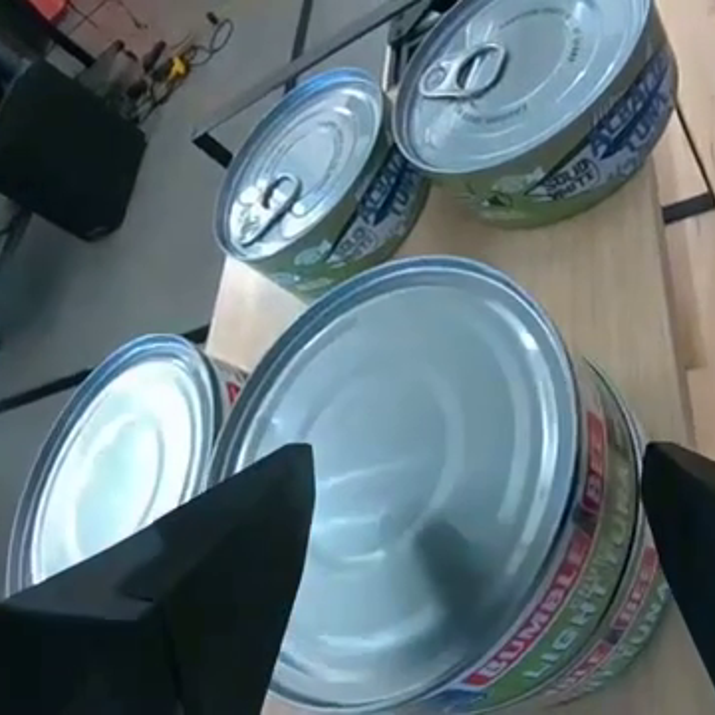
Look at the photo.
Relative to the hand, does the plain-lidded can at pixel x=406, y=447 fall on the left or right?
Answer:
left
